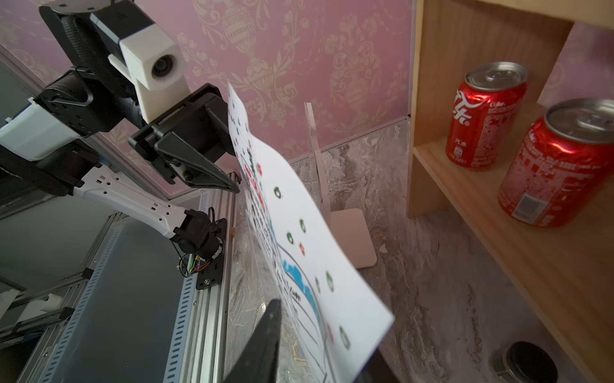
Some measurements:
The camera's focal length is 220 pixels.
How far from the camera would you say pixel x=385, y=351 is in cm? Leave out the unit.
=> 38.4
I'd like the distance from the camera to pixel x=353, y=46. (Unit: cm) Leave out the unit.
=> 63.3
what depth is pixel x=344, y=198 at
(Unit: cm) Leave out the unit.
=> 61.3
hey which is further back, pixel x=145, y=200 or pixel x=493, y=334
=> pixel x=145, y=200
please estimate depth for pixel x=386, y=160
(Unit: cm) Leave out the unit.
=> 65.4
